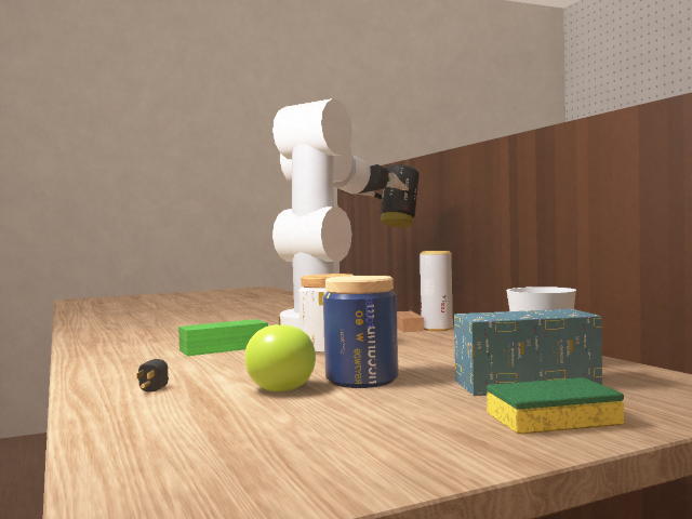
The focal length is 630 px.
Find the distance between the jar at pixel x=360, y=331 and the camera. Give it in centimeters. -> Approx. 67.5 centimetres.
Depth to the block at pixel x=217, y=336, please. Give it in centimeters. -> Approx. 91.6 centimetres.
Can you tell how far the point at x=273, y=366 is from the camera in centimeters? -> Approx. 64.7 centimetres.
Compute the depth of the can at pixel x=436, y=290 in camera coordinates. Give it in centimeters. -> Approx. 104.7 centimetres.
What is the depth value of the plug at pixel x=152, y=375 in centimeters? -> Approx. 68.6 centimetres.
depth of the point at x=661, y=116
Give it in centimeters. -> Approx. 101.9 centimetres.
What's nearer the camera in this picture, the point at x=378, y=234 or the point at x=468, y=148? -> The point at x=468, y=148.
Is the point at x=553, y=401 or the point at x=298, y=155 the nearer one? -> The point at x=553, y=401.
